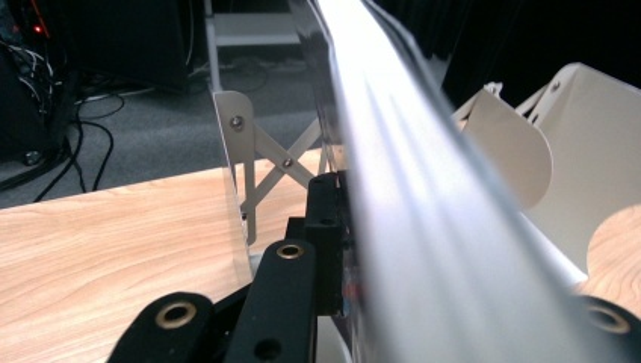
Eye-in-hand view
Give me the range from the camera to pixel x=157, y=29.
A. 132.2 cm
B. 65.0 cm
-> A.
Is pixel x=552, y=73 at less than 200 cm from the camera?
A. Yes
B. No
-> A.
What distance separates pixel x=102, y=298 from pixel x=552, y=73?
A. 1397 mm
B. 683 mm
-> A.
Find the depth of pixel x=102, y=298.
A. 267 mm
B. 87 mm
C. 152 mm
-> A.
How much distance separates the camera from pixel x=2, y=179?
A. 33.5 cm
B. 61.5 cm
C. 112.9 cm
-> C.
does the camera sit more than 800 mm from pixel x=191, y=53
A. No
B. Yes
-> B.
